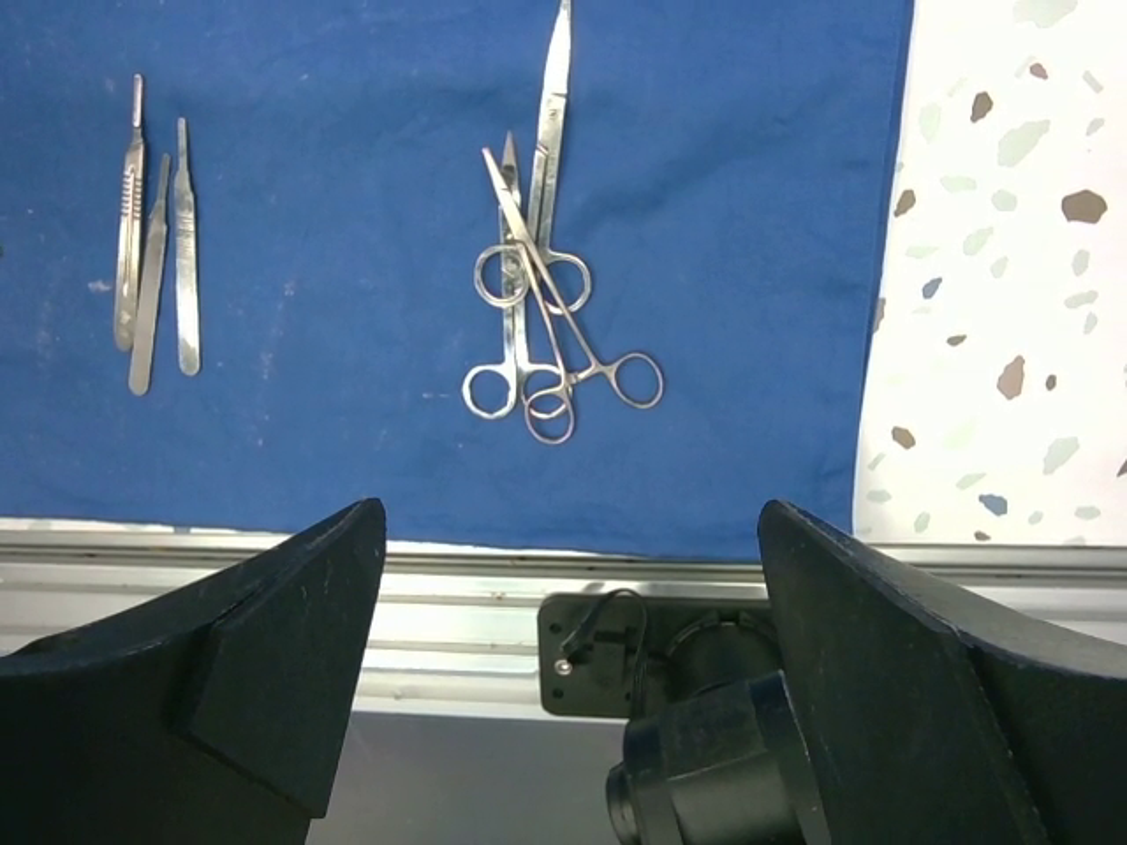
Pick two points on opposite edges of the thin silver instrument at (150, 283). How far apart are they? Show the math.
Actual size ≈ 12.5 cm
Edge pixels: (137, 395), (166, 155)
Size in pixels = √((166 - 137)² + (395 - 155)²) = 242 px
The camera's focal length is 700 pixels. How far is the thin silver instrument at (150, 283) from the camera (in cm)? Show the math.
Distance from the camera = focal length · actual size / size in pixels = 700 · 12.5 / 242 = 36.2 cm
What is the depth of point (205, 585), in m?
0.096
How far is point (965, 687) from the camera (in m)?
0.070
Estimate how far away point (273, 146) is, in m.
0.324
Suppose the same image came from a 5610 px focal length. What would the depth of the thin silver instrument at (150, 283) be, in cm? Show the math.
Distance from the camera = focal length · actual size / size in pixels = 5610 · 12.5 / 242 = 289.8 cm
